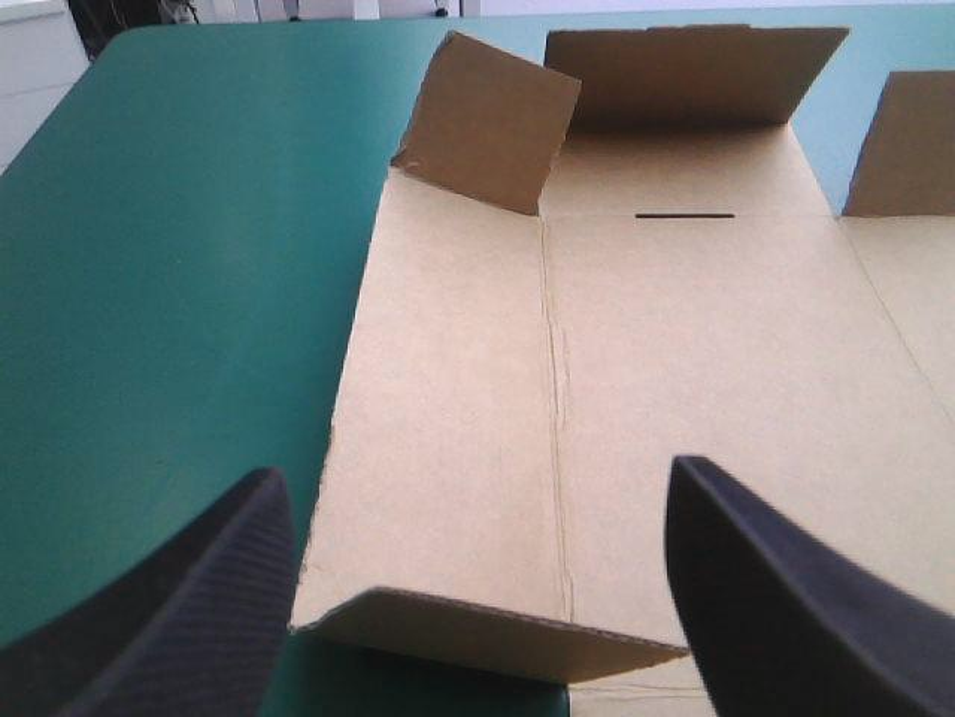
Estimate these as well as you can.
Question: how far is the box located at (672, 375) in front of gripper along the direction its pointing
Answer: 22 centimetres more.

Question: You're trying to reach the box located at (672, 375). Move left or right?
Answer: Right, that's it.

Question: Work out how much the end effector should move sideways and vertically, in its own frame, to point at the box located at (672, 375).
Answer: It's 10 centimetres to the right and 8 centimetres down in the gripper's frame.

